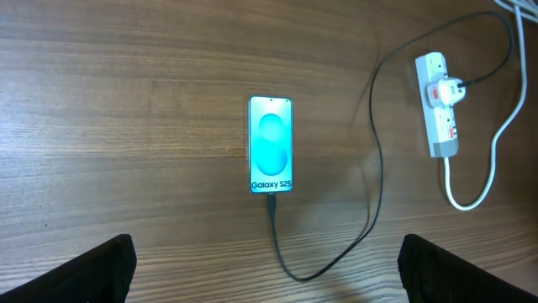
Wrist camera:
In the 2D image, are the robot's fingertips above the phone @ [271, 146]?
no
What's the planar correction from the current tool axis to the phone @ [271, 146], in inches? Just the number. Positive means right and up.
0.1, -4.1
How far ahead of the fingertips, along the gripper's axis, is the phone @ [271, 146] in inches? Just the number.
12.2
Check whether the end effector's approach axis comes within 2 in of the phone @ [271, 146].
no
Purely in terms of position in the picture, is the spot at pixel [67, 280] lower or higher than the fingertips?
lower
